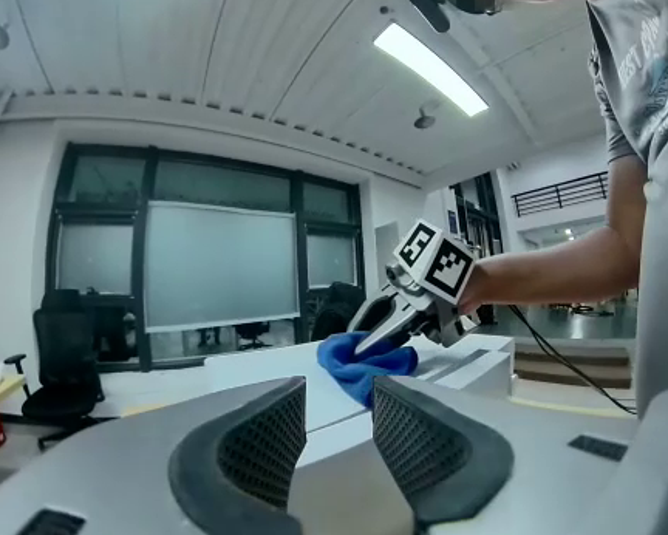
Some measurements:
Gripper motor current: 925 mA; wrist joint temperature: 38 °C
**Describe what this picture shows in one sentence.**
A person holds a gripper with black-and-white square markers over a crumpled blue cloth on a white surface, in a bright room with large dark-framed windows, while another gripper's jaws fill the foreground.

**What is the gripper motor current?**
925 mA

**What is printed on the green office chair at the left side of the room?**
The office chair at the left is black, not green.

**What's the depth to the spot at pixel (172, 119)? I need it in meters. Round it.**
I'd say 1.8 m.

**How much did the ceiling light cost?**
The photo can't tell.

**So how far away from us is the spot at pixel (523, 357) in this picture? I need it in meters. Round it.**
Close to 2.2 m.

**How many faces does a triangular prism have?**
Five faces

